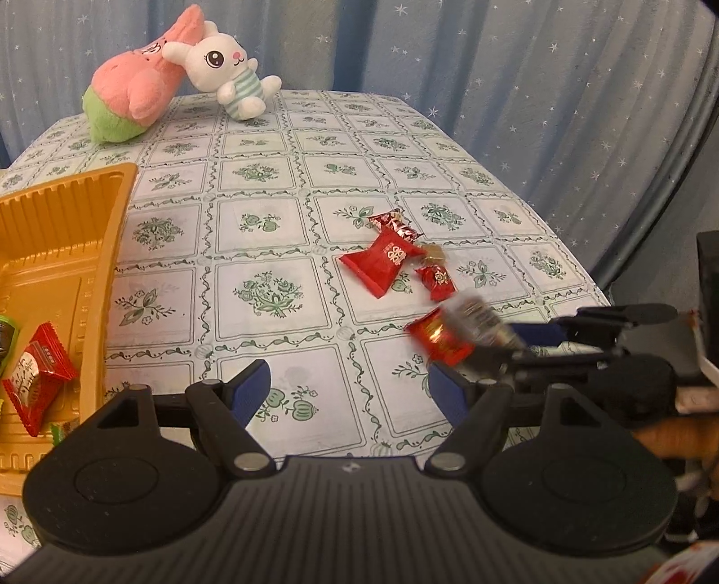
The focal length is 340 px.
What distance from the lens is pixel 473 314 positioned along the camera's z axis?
0.23 metres

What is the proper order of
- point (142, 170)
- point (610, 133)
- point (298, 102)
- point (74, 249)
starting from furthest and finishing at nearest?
1. point (610, 133)
2. point (298, 102)
3. point (142, 170)
4. point (74, 249)

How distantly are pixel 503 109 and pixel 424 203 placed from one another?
59.2 centimetres

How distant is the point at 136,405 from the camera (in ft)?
0.25

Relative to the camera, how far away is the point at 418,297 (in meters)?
0.27

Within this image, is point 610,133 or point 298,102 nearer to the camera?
point 298,102

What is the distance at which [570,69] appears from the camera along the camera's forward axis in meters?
0.57

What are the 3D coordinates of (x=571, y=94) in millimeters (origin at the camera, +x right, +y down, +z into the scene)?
(605, -519, 655)

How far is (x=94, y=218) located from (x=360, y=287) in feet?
0.84

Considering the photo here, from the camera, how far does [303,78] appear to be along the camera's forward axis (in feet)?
2.02

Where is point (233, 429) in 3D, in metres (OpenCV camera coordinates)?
(-0.028, 0.035, 0.071)

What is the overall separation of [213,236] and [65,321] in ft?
0.51

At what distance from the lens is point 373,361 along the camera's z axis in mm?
227

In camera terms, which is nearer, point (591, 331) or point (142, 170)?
point (591, 331)

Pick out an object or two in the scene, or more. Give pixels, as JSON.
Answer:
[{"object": "orange tray", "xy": [59, 251]}]

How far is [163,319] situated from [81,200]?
0.15m

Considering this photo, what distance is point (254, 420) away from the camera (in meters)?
0.18

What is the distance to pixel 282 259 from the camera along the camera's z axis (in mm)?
277
